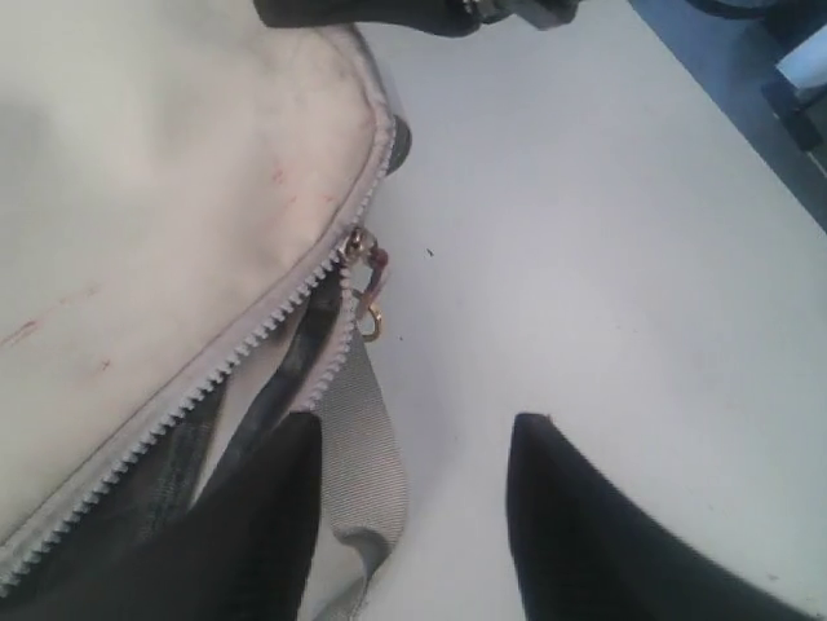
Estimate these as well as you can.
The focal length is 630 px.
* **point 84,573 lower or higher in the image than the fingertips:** lower
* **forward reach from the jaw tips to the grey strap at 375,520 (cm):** 10
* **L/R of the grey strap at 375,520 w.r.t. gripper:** left
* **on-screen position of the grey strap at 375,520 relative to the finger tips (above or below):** below
